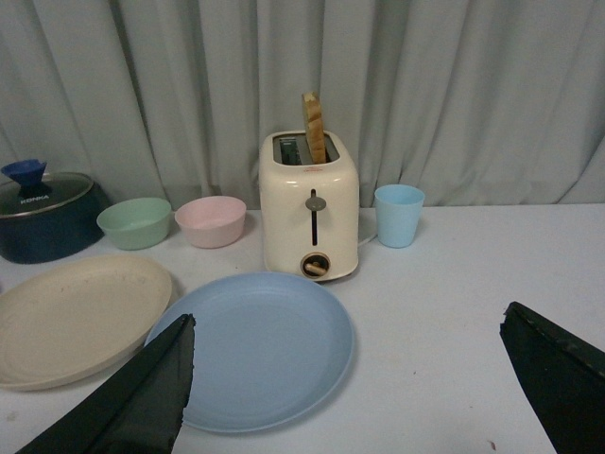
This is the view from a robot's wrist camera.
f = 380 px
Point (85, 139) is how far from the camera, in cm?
62.5 cm
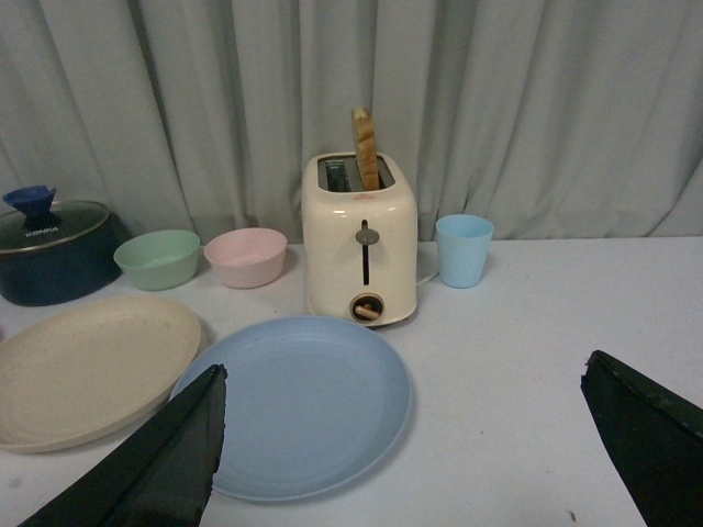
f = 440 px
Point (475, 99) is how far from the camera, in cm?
58.4 cm
